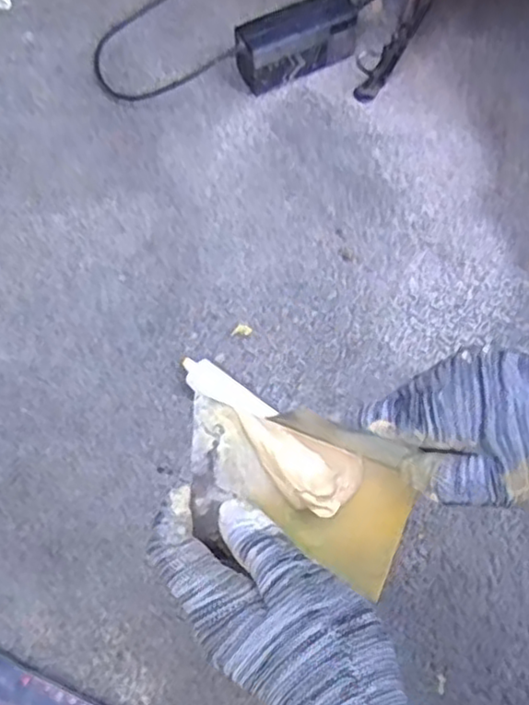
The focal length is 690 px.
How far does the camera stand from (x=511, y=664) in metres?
0.63

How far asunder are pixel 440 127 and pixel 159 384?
0.53 m

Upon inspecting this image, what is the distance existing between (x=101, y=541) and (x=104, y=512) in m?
0.03

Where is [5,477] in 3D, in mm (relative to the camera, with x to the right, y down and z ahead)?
(-286, 140, 768)

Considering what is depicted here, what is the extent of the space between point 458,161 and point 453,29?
9.76 inches

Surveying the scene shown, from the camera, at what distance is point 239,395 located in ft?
2.56

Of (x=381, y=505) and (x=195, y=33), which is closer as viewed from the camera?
(x=381, y=505)

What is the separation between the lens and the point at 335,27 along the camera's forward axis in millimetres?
971

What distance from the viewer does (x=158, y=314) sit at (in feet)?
2.81

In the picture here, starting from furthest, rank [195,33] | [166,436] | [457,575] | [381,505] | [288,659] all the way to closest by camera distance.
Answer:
[195,33] → [166,436] → [457,575] → [381,505] → [288,659]

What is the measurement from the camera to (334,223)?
899 millimetres

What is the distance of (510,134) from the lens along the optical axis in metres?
0.95

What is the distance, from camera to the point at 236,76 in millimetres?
1039

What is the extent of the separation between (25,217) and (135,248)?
0.519 feet

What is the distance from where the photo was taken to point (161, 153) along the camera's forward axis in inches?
38.42

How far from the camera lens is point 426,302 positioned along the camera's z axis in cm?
83.8

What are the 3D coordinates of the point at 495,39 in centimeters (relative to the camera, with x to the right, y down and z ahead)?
(33.5, -45.1, 102.9)

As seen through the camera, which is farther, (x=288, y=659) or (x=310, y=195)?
(x=310, y=195)

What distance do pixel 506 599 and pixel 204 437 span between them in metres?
0.47

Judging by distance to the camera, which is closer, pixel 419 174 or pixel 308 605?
pixel 308 605

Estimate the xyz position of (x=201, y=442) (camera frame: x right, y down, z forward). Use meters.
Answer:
(-0.030, 0.044, 0.328)

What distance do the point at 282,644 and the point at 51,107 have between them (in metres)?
0.94

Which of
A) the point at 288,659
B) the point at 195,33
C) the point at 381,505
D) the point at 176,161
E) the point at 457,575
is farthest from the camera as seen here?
the point at 195,33
